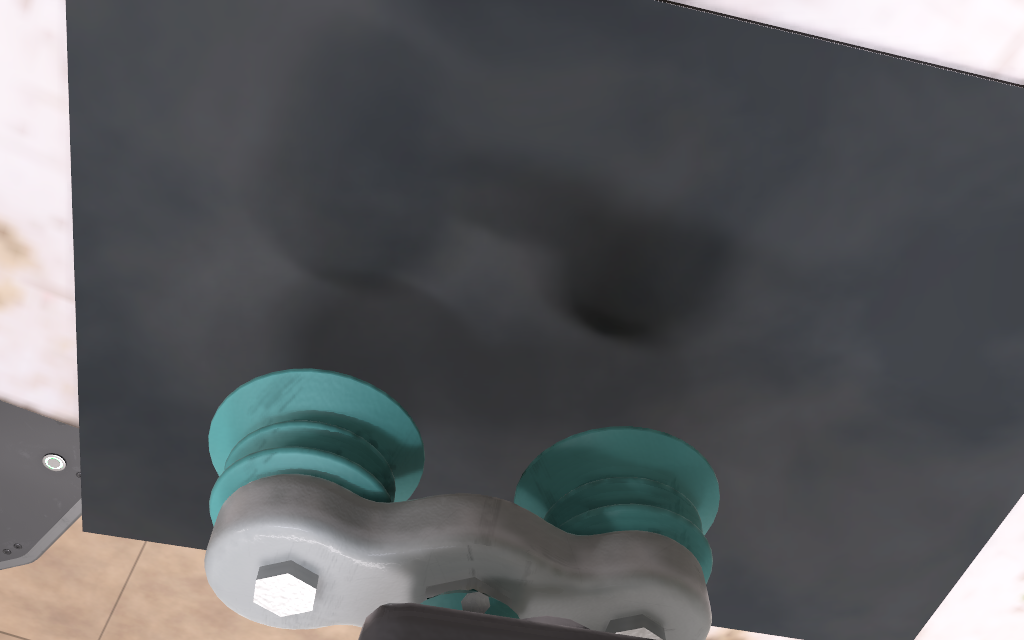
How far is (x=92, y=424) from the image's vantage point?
0.189 m

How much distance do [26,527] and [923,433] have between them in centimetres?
97.4

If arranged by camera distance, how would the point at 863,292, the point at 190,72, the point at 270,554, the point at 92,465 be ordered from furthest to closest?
the point at 92,465
the point at 863,292
the point at 190,72
the point at 270,554

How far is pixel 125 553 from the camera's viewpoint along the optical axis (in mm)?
1361

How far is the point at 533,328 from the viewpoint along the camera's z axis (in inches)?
6.94

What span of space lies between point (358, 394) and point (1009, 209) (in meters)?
0.112

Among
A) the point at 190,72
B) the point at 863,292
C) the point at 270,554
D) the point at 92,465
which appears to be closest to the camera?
the point at 270,554

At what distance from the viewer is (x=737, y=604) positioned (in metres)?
0.221

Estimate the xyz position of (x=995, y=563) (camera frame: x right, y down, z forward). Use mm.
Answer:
(108, 54, 216)

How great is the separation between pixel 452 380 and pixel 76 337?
0.227ft

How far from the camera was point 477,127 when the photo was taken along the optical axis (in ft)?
0.504

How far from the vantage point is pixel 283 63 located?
5.81 inches

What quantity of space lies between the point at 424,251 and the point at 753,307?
6.0 centimetres

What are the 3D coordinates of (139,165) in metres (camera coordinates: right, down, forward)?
(-0.060, -0.025, 0.157)

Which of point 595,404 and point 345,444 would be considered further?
point 595,404

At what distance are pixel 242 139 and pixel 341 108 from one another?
0.68 inches

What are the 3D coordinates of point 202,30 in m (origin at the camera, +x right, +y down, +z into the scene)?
(-0.046, -0.043, 0.145)

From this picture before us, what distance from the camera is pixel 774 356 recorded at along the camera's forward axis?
18.0 centimetres

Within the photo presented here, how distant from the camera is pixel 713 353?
0.590 ft

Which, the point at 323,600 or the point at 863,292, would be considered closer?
the point at 323,600

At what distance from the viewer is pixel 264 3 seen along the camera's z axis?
142 mm
